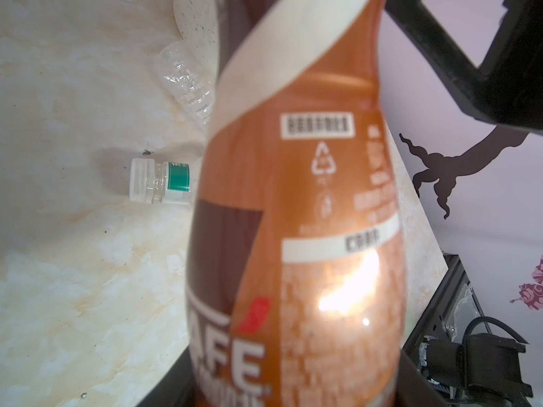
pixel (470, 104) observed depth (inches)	4
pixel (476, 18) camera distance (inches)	17
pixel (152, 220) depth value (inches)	10
